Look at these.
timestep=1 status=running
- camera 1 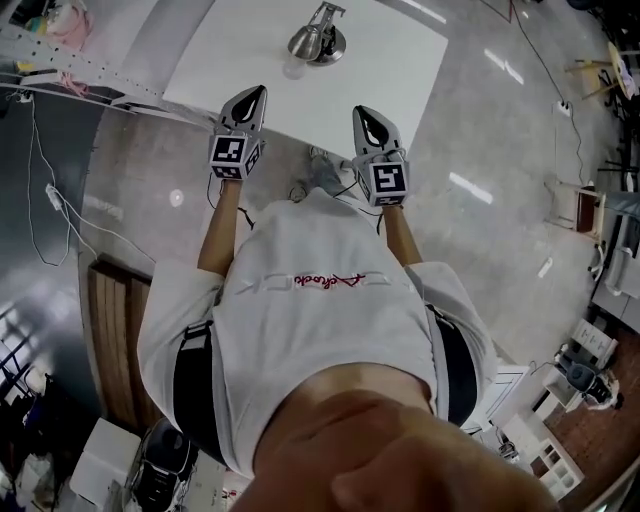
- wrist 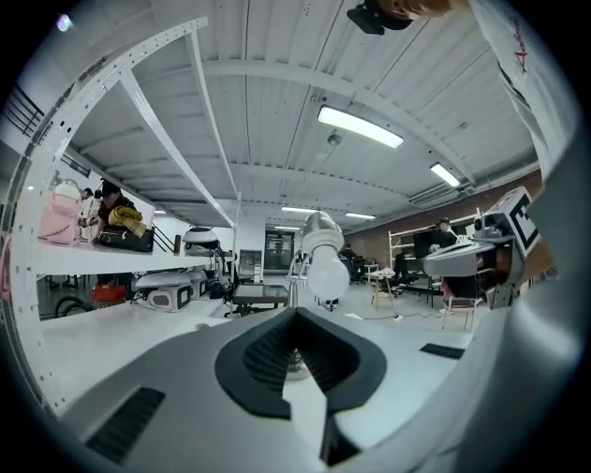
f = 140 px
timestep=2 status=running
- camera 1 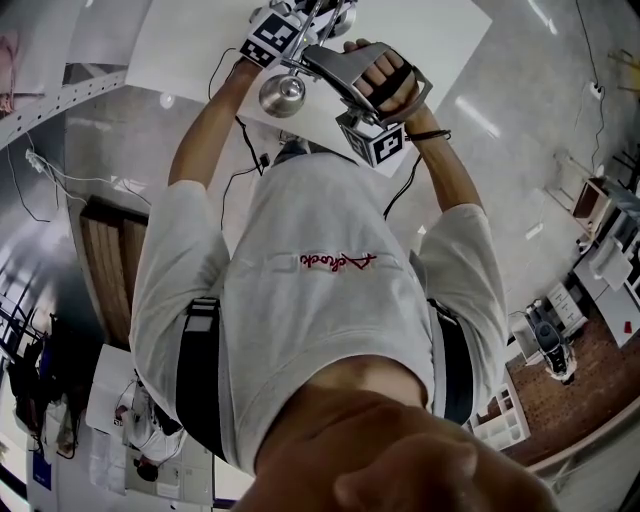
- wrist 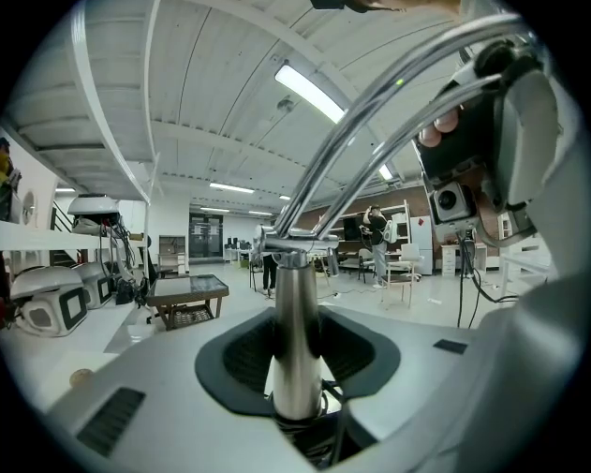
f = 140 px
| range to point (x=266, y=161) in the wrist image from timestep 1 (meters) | 2.54 |
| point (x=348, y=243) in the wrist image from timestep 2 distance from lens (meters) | 4.37 |
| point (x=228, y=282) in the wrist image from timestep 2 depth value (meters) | 3.14 |
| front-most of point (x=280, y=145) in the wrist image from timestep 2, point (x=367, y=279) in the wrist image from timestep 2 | point (x=280, y=145) in the wrist image from timestep 2 |
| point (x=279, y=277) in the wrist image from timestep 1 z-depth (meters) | 5.18 |
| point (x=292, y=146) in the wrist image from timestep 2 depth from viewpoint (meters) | 2.47 |
